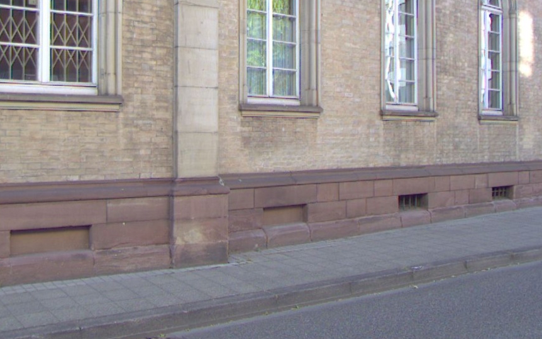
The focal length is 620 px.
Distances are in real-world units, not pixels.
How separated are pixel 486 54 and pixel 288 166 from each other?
6722 mm

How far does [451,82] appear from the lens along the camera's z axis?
11513 mm

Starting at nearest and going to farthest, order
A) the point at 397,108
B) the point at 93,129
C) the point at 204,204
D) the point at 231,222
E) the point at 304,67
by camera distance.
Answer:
1. the point at 93,129
2. the point at 204,204
3. the point at 231,222
4. the point at 304,67
5. the point at 397,108

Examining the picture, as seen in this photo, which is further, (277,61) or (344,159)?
(344,159)

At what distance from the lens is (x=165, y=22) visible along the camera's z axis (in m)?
6.74

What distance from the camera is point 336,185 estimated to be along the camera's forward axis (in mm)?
9203

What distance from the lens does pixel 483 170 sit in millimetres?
12301

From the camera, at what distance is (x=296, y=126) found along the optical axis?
8688mm

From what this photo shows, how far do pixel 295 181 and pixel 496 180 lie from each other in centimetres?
578

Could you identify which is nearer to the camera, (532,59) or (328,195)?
(328,195)

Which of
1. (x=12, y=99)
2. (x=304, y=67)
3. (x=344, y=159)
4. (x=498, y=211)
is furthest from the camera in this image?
(x=498, y=211)

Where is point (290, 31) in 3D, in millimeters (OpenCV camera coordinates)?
(271, -1888, 8862)

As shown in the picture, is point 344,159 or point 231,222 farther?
point 344,159

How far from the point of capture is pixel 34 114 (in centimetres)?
595

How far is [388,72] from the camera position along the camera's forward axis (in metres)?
10.7

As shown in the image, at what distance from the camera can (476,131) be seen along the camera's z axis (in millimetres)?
12240

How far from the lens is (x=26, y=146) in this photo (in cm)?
592

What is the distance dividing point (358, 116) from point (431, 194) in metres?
2.27

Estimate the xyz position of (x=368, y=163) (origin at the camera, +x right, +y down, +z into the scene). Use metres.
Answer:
(1.44, -0.10, 9.78)

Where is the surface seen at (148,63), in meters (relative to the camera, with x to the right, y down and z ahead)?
(-1.34, -1.12, 6.65)

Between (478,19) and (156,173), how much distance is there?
840 centimetres

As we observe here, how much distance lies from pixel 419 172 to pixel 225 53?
14.8ft

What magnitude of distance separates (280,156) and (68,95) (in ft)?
10.8
